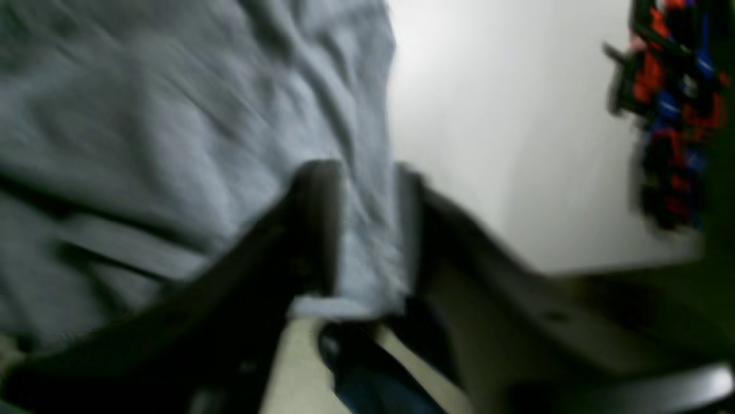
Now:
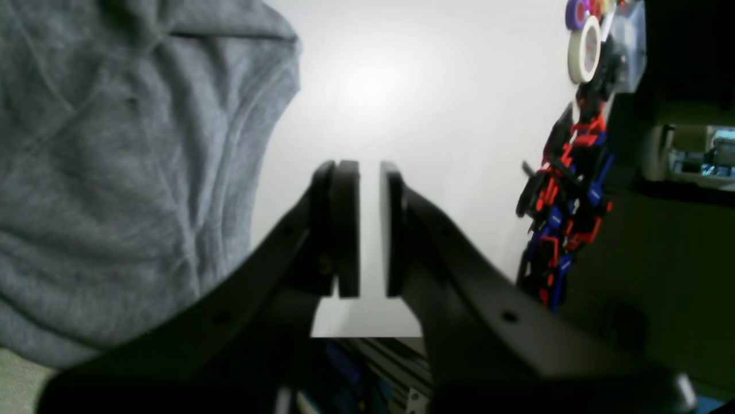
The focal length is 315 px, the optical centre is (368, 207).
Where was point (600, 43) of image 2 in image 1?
out of view
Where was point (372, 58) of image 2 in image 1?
out of view
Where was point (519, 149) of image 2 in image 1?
[593, 33]
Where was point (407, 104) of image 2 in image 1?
[432, 15]
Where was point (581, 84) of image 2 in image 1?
out of view
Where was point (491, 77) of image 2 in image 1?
out of view
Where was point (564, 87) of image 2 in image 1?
out of view
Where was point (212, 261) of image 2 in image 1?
hidden
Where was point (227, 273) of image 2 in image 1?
hidden
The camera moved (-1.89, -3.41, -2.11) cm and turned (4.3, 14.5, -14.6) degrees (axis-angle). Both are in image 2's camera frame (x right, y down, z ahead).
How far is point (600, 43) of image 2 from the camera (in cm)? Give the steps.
Match in image 1: out of view, so can't triangulate
Depth ≈ 64.0 cm
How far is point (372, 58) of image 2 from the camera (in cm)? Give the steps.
Match in image 1: out of view, so can't triangulate
Depth ≈ 29.2 cm
